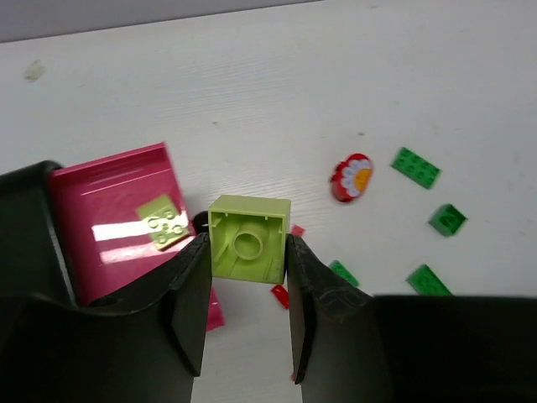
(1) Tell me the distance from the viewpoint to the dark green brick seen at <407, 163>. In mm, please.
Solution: Approx. 459 mm
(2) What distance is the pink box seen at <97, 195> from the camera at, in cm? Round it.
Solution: Approx. 31 cm
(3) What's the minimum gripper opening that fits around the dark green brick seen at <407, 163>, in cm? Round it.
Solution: Approx. 3 cm
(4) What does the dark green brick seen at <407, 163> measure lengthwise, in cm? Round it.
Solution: Approx. 6 cm
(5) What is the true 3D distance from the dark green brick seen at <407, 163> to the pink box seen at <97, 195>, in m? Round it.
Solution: Approx. 0.39 m
